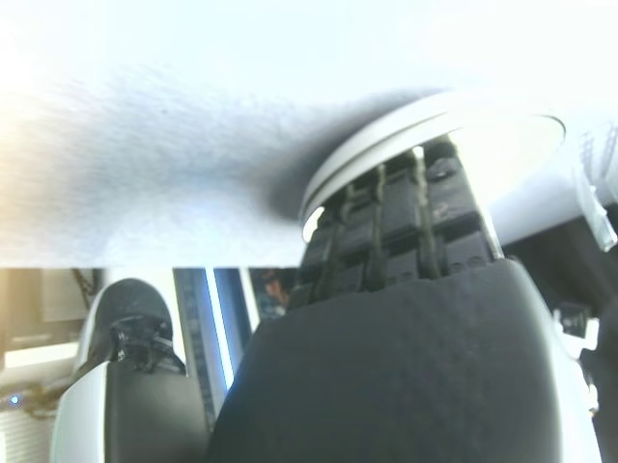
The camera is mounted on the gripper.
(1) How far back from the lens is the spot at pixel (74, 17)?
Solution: 104 millimetres.
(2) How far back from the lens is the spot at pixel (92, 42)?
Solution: 114 millimetres.
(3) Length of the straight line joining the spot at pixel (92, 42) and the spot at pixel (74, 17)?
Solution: 11 millimetres.
